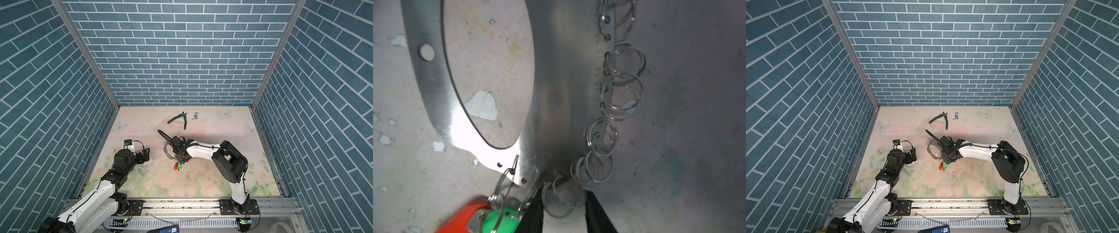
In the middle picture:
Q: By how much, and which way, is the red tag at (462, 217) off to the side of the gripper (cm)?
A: 6.8 left
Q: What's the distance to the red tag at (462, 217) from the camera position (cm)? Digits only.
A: 9.0
